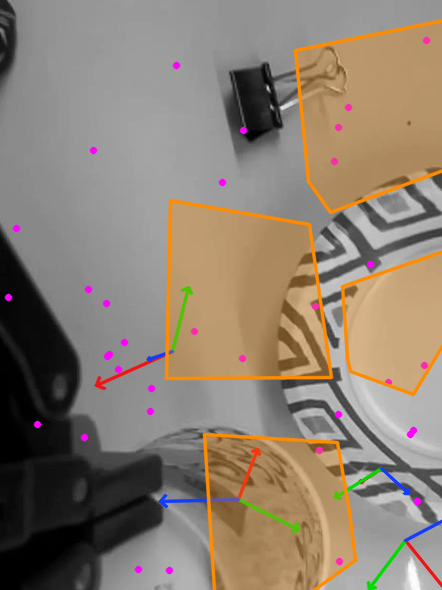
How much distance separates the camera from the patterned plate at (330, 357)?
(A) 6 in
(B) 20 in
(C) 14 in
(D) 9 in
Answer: C
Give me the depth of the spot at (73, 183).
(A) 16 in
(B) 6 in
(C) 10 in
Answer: A
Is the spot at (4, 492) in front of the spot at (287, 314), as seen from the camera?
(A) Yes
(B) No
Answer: A
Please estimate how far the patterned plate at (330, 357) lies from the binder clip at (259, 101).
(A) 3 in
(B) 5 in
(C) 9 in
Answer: B
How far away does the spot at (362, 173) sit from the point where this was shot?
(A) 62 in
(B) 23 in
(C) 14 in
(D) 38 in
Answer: C
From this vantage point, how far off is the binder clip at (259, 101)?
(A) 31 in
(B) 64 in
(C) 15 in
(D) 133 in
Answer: C
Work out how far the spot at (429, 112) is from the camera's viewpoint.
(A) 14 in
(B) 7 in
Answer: A
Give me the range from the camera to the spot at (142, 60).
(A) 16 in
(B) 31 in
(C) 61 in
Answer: A
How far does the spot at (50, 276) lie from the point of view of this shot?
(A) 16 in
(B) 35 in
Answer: A
